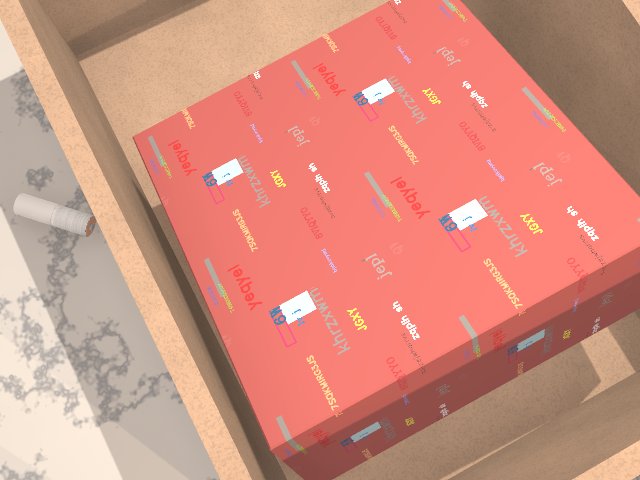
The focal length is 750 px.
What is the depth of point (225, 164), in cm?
38.8
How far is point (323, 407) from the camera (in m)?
0.314
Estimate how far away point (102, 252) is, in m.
0.482
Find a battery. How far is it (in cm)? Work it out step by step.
Position in the image: (54, 214)
Edges: (14, 202), (94, 227)
Size in the image = √((94 − 14)² + (227 − 202)²) = 84 px
True size ≈ 5.3 cm
Depth = focal length × true size ÷ size in the image = 750 × 5.3 ÷ 84 = 47.3 cm
